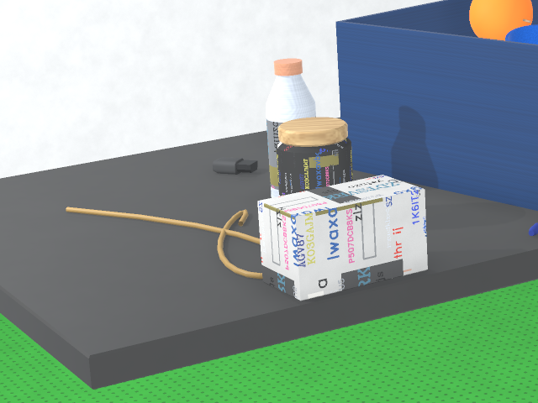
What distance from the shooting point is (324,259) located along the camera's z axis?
1376 mm

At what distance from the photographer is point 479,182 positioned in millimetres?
1651

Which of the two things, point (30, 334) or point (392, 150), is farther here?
point (392, 150)

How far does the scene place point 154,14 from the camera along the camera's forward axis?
4.26 m

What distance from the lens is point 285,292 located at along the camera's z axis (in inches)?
54.91

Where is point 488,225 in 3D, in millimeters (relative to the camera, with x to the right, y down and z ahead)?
(218, 24, 1558)

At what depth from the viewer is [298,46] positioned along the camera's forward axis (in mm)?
4502

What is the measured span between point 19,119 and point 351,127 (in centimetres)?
247.1

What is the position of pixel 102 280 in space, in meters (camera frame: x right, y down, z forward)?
(-0.155, 0.074, 1.463)

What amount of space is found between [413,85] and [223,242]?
11.78 inches

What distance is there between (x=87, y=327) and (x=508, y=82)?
1.702 ft

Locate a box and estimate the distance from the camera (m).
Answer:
(342,236), 1.380 m

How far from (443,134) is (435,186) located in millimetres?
62

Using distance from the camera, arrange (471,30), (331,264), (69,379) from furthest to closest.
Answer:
(69,379)
(471,30)
(331,264)

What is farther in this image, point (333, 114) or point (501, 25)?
point (333, 114)

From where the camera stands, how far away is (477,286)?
144.8 centimetres

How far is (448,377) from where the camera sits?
3105 millimetres

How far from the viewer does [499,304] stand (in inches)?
137.64
